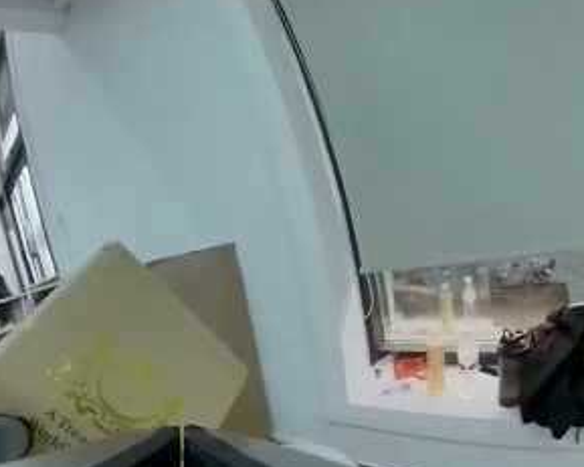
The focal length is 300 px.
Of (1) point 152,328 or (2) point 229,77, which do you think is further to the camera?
(2) point 229,77

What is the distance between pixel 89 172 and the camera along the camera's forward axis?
155.6 cm

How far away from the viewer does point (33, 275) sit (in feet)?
10.98

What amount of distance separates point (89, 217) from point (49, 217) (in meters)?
0.78

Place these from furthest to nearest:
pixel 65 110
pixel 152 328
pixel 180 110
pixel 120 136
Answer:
pixel 65 110
pixel 120 136
pixel 180 110
pixel 152 328

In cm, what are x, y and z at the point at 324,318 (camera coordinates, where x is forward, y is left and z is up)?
(98.2, -11.1, -26.7)

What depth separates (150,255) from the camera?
4.580 ft

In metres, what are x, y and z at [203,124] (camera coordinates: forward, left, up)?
(1.109, 0.315, 0.422)

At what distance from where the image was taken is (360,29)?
38.68 inches

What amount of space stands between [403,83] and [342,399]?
1030mm

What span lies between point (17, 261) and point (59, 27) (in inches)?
166.18

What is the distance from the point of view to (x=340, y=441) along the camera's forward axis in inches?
40.87

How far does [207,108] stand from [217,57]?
18.7cm

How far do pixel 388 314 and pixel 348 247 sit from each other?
332 millimetres

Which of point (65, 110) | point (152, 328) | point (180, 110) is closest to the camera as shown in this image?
point (152, 328)

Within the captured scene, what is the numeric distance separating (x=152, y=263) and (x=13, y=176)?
3709mm

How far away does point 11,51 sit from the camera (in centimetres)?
190.4

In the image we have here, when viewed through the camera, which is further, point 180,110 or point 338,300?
point 180,110

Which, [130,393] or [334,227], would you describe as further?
[334,227]

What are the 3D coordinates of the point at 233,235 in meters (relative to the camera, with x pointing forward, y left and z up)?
(1.132, 0.214, -0.006)

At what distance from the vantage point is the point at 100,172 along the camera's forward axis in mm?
1499

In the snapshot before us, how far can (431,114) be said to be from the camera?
944mm

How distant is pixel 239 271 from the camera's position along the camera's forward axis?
114.2cm
